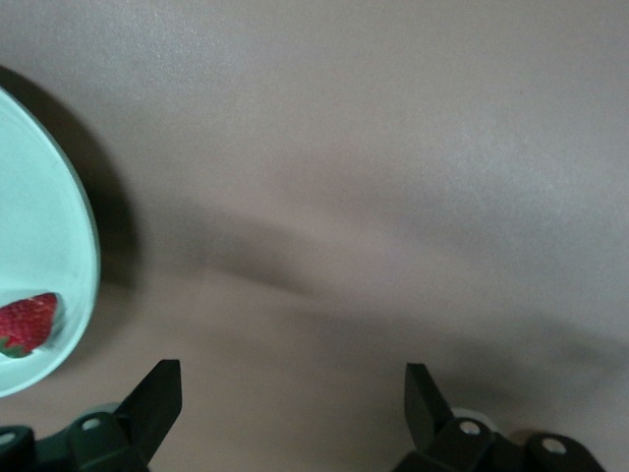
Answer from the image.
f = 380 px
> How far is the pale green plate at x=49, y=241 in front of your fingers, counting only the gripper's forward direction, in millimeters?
roughly 55 mm
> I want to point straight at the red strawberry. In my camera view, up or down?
up
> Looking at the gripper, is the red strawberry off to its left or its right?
left
